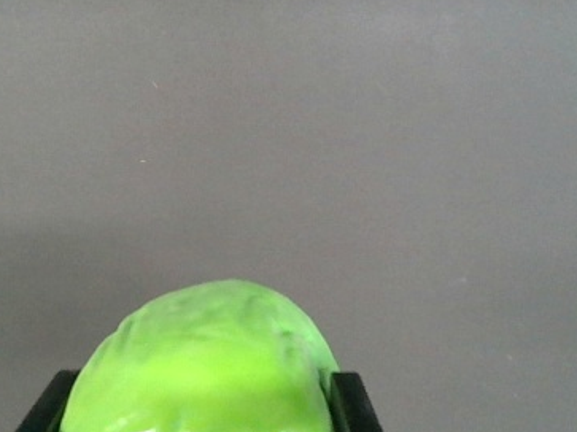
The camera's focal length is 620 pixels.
The camera depth at the apple at (x=197, y=429) is 123 mm.
As the crow flies, the apple at (x=197, y=429) to the spot at pixel (x=0, y=77) is 445 mm.
In camera coordinates, the spot at pixel (x=0, y=77) has a depth of 479 mm.
The depth of the spot at pixel (x=80, y=51) is 480 mm.
